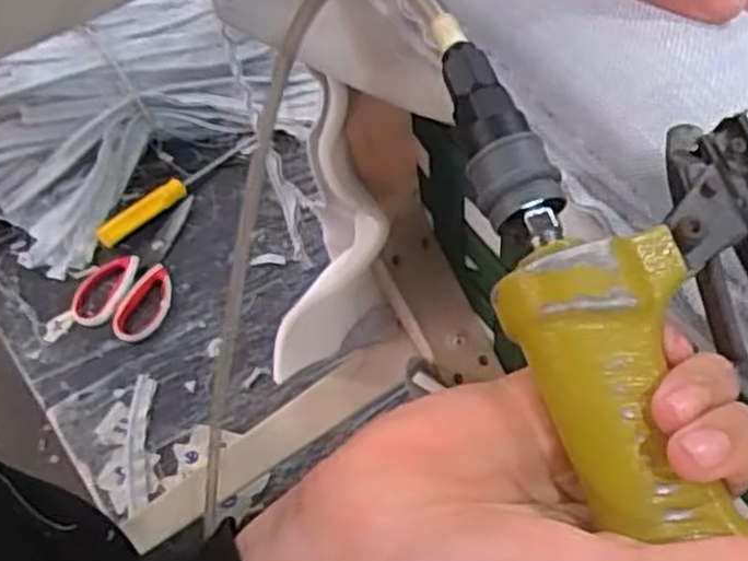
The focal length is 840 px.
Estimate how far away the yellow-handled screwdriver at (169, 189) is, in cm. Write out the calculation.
Edge pixels: (97, 243), (253, 136)
Actual size parallel to the image plane ≈ 22.5 cm
Size in pixels = √((253 - 97)² + (243 - 136)²) = 189 px
Distance = focal length × actual size / size in pixels = 840 × 22.5 / 189 = 100.0 cm
